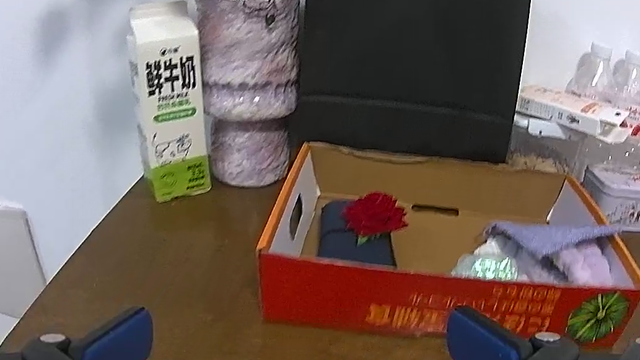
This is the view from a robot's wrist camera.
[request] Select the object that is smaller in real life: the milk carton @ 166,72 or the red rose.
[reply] red rose
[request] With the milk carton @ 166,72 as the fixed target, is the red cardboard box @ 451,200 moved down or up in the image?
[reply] up
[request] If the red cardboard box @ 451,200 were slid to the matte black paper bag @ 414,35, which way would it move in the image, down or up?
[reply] up
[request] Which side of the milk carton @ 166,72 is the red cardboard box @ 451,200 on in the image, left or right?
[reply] right
